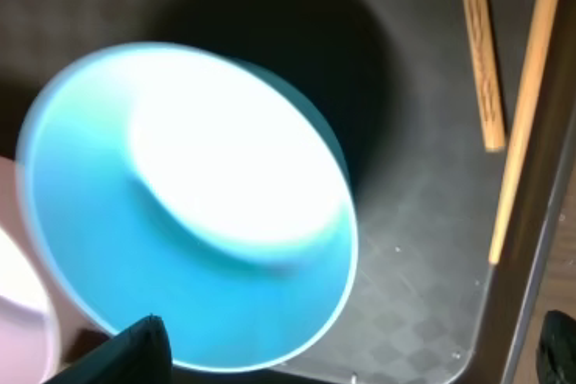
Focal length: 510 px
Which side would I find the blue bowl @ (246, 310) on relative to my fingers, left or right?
left
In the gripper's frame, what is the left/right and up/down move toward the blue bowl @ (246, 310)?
left 38 millimeters, down 59 millimeters
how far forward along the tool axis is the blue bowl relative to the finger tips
85 millimeters
